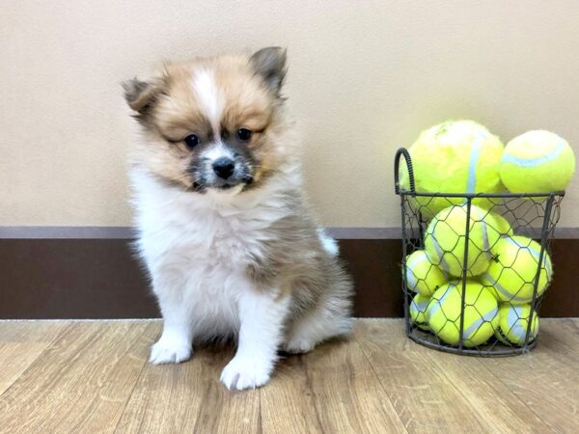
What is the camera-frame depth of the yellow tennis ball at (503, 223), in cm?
50.5
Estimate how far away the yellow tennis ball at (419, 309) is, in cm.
53.9
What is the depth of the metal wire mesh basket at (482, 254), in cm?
49.3
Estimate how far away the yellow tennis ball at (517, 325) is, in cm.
49.7
